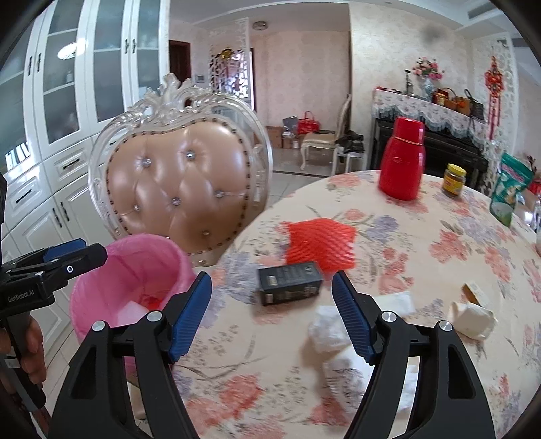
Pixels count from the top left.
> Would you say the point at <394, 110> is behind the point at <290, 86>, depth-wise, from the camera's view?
no
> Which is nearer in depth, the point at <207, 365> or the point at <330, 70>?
point at <207, 365>
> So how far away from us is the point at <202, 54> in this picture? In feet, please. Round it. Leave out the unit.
8
